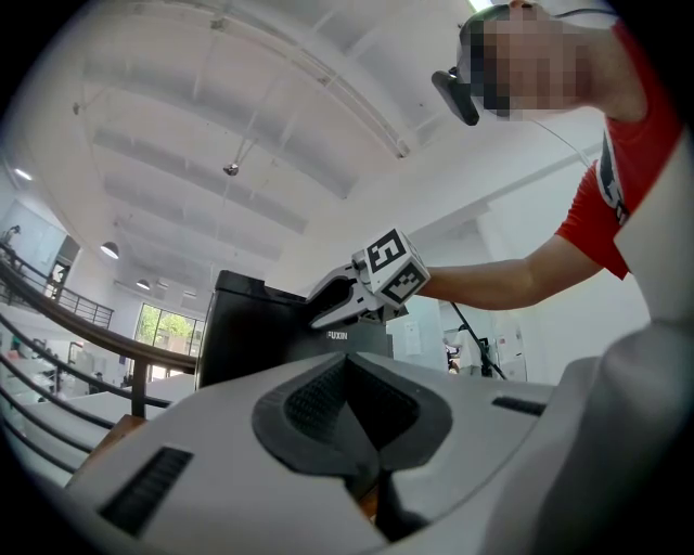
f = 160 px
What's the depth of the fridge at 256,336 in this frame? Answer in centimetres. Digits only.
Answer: 21
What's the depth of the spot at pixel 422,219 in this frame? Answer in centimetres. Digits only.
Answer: 149
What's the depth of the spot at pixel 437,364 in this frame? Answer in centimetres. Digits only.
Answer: 260
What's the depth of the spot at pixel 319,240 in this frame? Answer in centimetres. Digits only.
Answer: 293
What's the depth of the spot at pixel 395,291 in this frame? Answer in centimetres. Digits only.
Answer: 20
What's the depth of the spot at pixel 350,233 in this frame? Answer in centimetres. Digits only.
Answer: 229
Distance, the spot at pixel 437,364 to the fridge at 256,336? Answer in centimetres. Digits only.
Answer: 338
